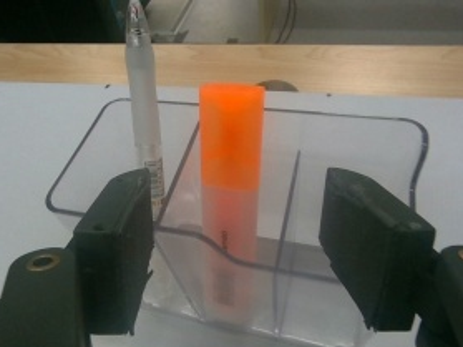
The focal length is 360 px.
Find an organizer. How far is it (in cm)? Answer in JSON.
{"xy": [296, 309], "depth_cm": 14.6}
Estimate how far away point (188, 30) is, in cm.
166.3
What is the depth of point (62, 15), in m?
1.33
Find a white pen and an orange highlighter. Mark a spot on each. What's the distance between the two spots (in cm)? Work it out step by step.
White pen: pixel (140, 52), depth ≈ 13.7 cm
Orange highlighter: pixel (231, 102), depth ≈ 12.9 cm
Difference across the image ≈ 4.0 cm
Depth difference = 13.7 - 12.9 = 0.8 cm
Straight-line distance = √(difference across the image² + depth difference²) = √(4.0² + 0.8²) = 4.1 cm
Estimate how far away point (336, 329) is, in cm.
16.0
